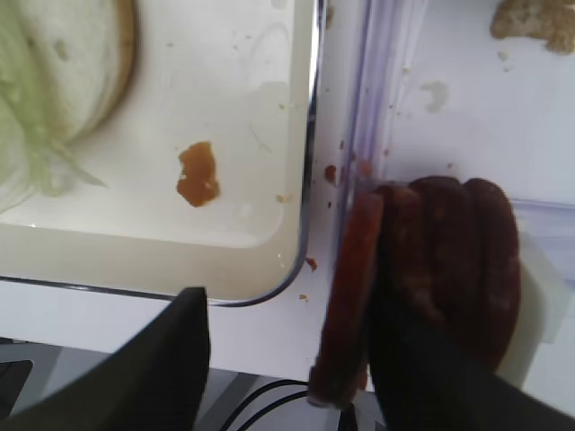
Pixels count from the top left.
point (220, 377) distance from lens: 0.441 metres
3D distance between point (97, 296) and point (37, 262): 0.037 metres
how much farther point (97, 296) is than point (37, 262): 0.029 metres
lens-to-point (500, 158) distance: 0.152 metres
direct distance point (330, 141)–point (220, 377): 0.355 metres
